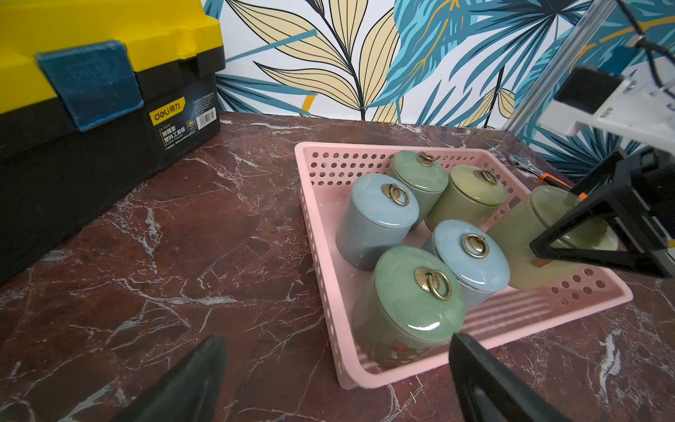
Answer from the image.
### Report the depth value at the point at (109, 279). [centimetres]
Its depth is about 23.2 cm.

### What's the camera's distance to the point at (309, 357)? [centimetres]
Roughly 22.7 cm.

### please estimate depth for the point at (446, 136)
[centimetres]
Maybe 61.3 cm.

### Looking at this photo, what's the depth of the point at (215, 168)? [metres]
Estimated at 0.361 m.

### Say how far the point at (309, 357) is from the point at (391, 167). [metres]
I get 0.233 m.

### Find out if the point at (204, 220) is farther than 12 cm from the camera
yes

